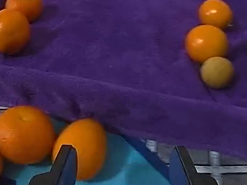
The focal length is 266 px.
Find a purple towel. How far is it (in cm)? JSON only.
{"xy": [117, 50], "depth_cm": 23.1}
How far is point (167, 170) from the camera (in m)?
0.16
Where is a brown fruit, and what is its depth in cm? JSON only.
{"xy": [216, 72], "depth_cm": 18.7}
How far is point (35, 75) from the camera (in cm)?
16.7
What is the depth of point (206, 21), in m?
0.24
